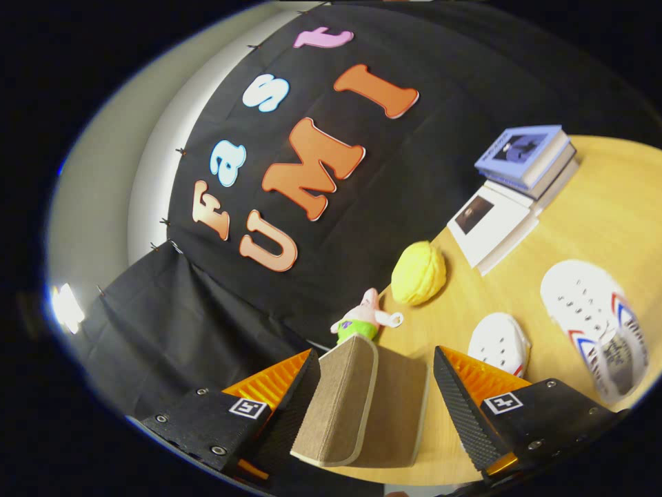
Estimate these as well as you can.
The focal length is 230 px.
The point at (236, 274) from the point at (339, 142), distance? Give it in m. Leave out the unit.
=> 0.897
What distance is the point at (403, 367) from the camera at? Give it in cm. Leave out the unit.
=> 31.2
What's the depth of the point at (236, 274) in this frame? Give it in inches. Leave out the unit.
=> 45.4
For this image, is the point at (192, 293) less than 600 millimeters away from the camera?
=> No
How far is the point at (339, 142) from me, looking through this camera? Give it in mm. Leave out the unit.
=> 726
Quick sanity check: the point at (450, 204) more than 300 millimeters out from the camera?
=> Yes
